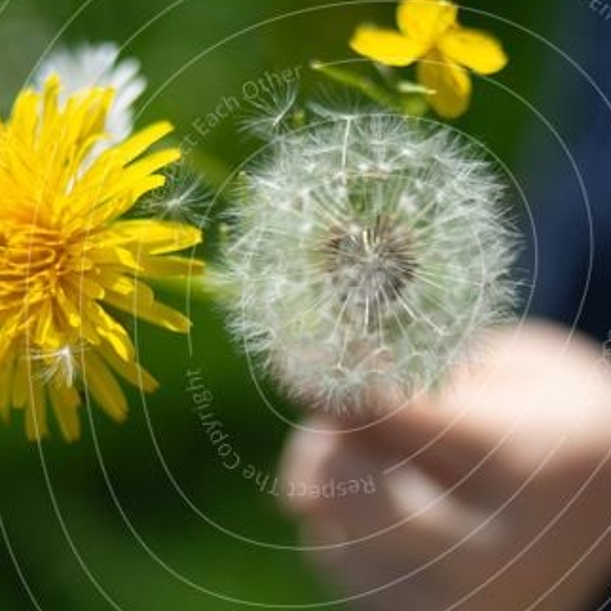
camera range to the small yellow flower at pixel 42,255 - 9.7 inches
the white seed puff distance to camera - 9.7 inches
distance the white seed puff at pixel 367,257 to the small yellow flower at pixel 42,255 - 1.6 inches
